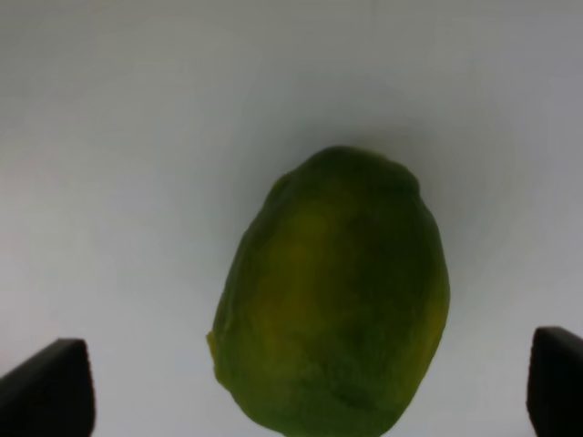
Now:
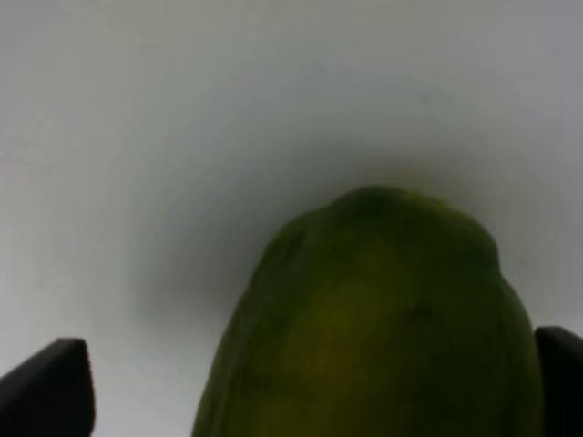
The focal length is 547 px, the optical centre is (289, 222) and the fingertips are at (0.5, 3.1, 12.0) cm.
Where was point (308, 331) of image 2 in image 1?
[285, 233]
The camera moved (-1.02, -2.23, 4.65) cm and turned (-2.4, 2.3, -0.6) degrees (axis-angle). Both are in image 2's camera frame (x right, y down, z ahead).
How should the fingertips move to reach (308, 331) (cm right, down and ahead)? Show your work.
Match in image 1: (285, 233)
Lens distortion: small
Without the rotation = (285, 233) rotated by (2.4, -2.3, 0.6) degrees = (263, 210)
Disparity in y = 210 - 331 = -121 px
Pixels from centre = 210 - 222 = -12 px
Depth = (focal length × move down - pixels from centre × move ahead) / disparity = (547 × (-2.23) - (-12) × 4.65) / (-121) = (-1219.81 - (-55.8)) / (-121) = -1164.01 / (-121) = 9.6 cm
Right of the camera = (x - centre x) × depth / focal length = (308 - 289) × 9.6 / 547 = 0.3 cm
Down from the camera = (y - centre y) × depth / focal length = (331 - 222) × 9.6 / 547 = 1.9 cm
From the fingertips = (right, down, depth) - fingertips = (0.3, 1.9, 9.6) - (0.5, 3.1, 12.0) = (-0.2, -1.2, -2.4) cm
Is that point where the fingertips would close? no
